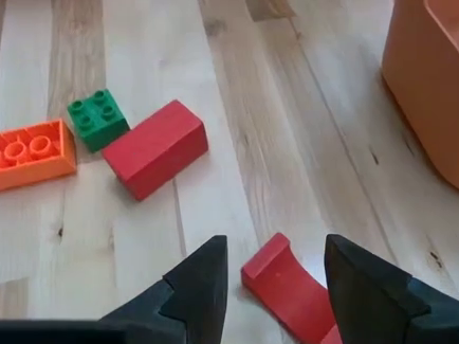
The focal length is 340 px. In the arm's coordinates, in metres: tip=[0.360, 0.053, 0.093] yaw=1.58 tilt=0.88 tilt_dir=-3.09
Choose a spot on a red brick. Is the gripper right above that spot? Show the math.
Red brick: at (157, 148)
Going straight down, the gripper lands at: (268, 308)
Offset right in the picture ≈ -0.065 m
Offset up in the picture ≈ 0.089 m
Picture right, in the arm's axes = (cos(yaw), sin(yaw)) = (cos(1.58), sin(1.58)) = (-0.009, 1.000)
Picture up, in the arm's axes = (-sin(yaw), cos(yaw)) = (-1.000, -0.009)
Move = offset right × picture right + offset up × picture up = -0.065 × (-0.009, 1.000) + 0.089 × (-1.000, -0.009) = (-0.088, -0.066) m
Target = tip + move = (0.360, 0.053) + (-0.088, -0.066) = (0.272, -0.013) m
Length of the move = √((-0.088)² + (-0.066)²) = 0.110 m
Lined up (within 0.02 m)? 0.110 ≥ 0.02, so no
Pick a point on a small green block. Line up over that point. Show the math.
Small green block: at (96, 118)
Going straight down, the gripper lands at: (268, 308)
Offset right in the picture ≈ -0.113 m
Offset up in the picture ≈ 0.122 m
Picture right, in the arm's axes = (cos(yaw), sin(yaw)) = (cos(1.58), sin(1.58)) = (-0.009, 1.000)
Picture up, in the arm's axes = (-sin(yaw), cos(yaw)) = (-1.000, -0.009)
Move = offset right × picture right + offset up × picture up = -0.113 × (-0.009, 1.000) + 0.122 × (-1.000, -0.009) = (-0.121, -0.114) m
Target = tip + move = (0.360, 0.053) + (-0.121, -0.114) = (0.239, -0.061) m
Length of the move = √((-0.121)² + (-0.114)²) = 0.166 m
Lined up before the move (within 0.02 m)? 0.166 ≥ 0.02, so no
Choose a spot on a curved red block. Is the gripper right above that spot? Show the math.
Curved red block: at (292, 294)
Going straight down, the gripper lands at: (268, 308)
Offset right in the picture ≈ 0.014 m
Offset up in the picture ≈ 0.007 m
Picture right, in the arm's axes = (cos(yaw), sin(yaw)) = (cos(1.58), sin(1.58)) = (-0.009, 1.000)
Picture up, in the arm's axes = (-sin(yaw), cos(yaw)) = (-1.000, -0.009)
Move = offset right × picture right + offset up × picture up = 0.014 × (-0.009, 1.000) + 0.007 × (-1.000, -0.009) = (-0.007, 0.014) m
Target = tip + move = (0.360, 0.053) + (-0.007, 0.014) = (0.353, 0.067) m
Length of the move = √((-0.007)² + 0.014²) = 0.016 m
Lined up (within 0.02 m)? 0.016 < 0.02, so yes
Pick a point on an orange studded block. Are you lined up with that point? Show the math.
Orange studded block: at (17, 156)
Going straight down, the gripper lands at: (268, 308)
Offset right in the picture ≈ -0.157 m
Offset up in the picture ≈ 0.089 m
Picture right, in the arm's axes = (cos(yaw), sin(yaw)) = (cos(1.58), sin(1.58)) = (-0.009, 1.000)
Picture up, in the arm's axes = (-sin(yaw), cos(yaw)) = (-1.000, -0.009)
Move = offset right × picture right + offset up × picture up = -0.157 × (-0.009, 1.000) + 0.089 × (-1.000, -0.009) = (-0.088, -0.158) m
Target = tip + move = (0.360, 0.053) + (-0.088, -0.158) = (0.272, -0.105) m
Length of the move = √((-0.088)² + (-0.158)²) = 0.181 m
Lined up (within 0.02 m)? 0.181 ≥ 0.02, so no
